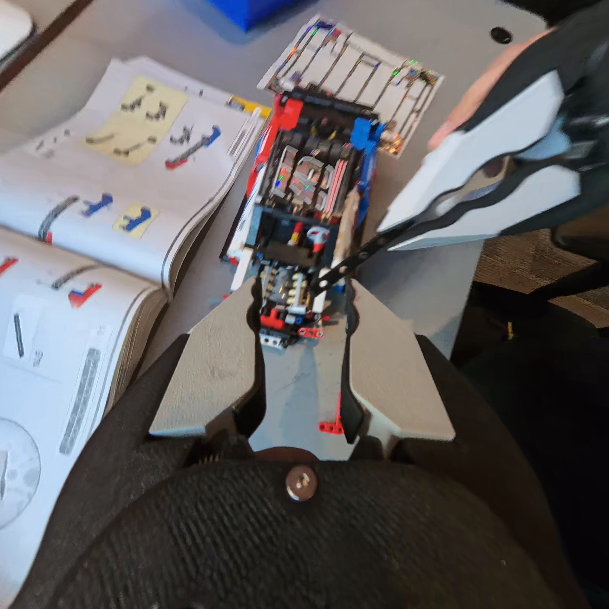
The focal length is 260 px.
Q1. Has the spot at (x=562, y=6) got more than 40 in of space between it and the camera? Answer yes or no.
A1. No.

Q2. Tell me how far into the scene the spot at (x=72, y=251) sits, measured from the camera. (Unit: inches) Answer in a sentence.
A2. The image puts the spot at (x=72, y=251) at a depth of 9.3 in.

Q3. How do the spot at (x=381, y=331) and the spot at (x=35, y=487) compare, which is closer to the camera? Answer in a sentence.
A3. Of the spot at (x=381, y=331) and the spot at (x=35, y=487), nearest the camera position is the spot at (x=381, y=331).

Q4. Figure out whether the spot at (x=218, y=265) or the spot at (x=245, y=121) is nearer the camera. Answer in a sentence.
A4. Between the spot at (x=245, y=121) and the spot at (x=218, y=265), the one closer to the camera is the spot at (x=218, y=265).

Q5. How far is the spot at (x=593, y=16) from me, looking through this camera? (Unit: inches) Answer in a sentence.
A5. The spot at (x=593, y=16) appears at a camera distance of 4.3 in.

Q6. From the spot at (x=562, y=6), how far is the spot at (x=593, y=16)? (Unit: inches) Answer in a sentence.
A6. As the crow flies, the spot at (x=562, y=6) to the spot at (x=593, y=16) is 24.0 in.

